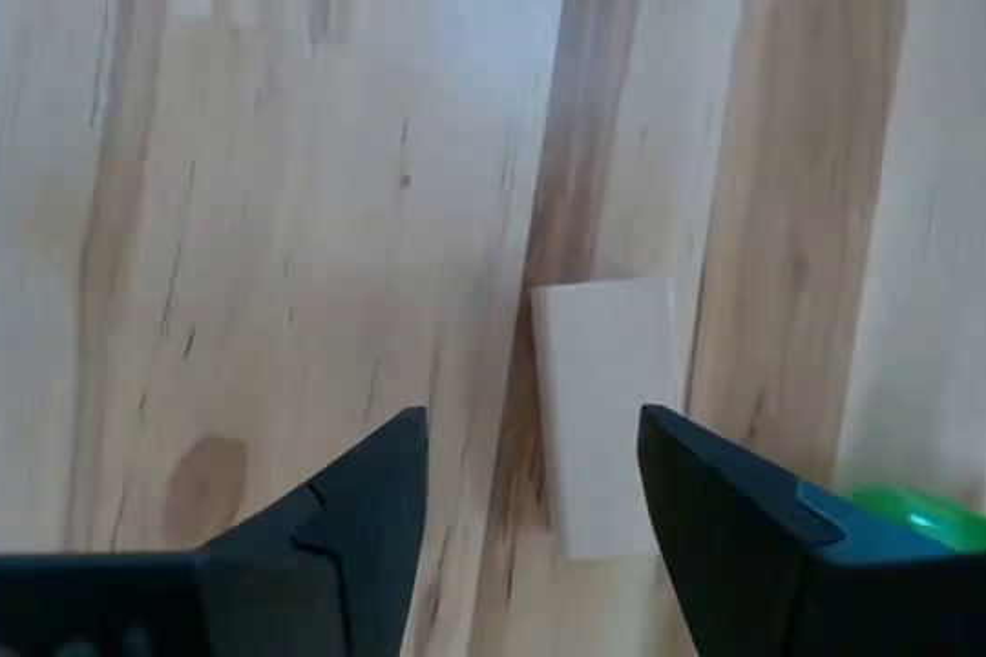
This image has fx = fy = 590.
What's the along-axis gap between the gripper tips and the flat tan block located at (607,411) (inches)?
Approx. 0.8 inches

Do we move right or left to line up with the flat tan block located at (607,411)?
Right

